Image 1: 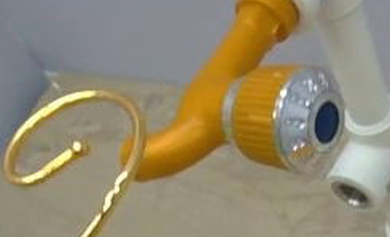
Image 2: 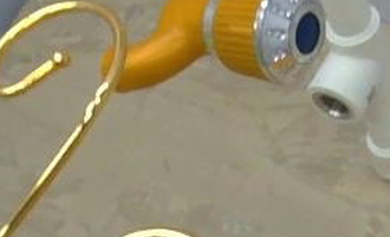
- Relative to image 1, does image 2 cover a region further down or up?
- down
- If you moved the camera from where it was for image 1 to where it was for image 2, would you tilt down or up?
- down
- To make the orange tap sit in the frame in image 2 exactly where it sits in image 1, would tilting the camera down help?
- no
